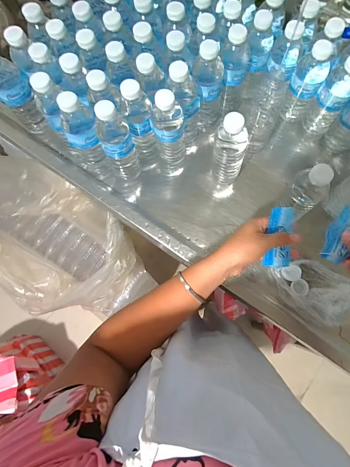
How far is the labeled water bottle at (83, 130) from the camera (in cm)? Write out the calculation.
Endpoints: (69, 91), (99, 178)
Actual size ≈ 17.1 cm
Apparent size = √((99 − 69)² + (178 − 91)²) = 92 px
Focal length ≈ 260 px
Distance from the camera = focal length × actual size ÷ apparent size = 260 × 17.1 ÷ 92 = 48.3 cm
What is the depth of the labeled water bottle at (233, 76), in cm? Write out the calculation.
Endpoints: (235, 23), (235, 110)
Actual size ≈ 17.6 cm
Apparent size = 110 − 23 = 87 px
Distance from the camera = focal length × actual size ÷ apparent size = 260 × 17.6 ÷ 87 = 52.6 cm
